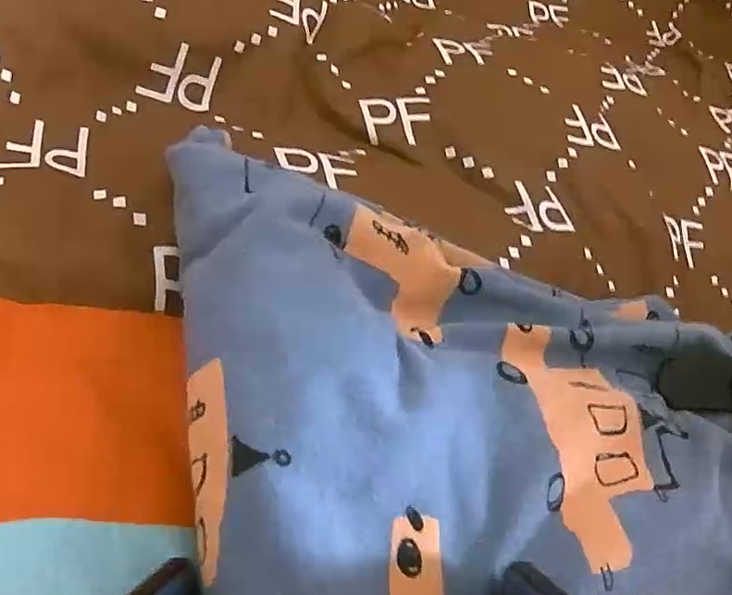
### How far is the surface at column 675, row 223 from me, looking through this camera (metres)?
0.333 metres

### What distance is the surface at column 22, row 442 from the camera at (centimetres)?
15.2 centimetres

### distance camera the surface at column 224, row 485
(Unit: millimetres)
134 millimetres

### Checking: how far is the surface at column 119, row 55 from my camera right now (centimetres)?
24.8 centimetres

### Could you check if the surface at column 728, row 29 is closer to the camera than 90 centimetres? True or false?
True

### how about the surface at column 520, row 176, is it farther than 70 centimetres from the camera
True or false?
False

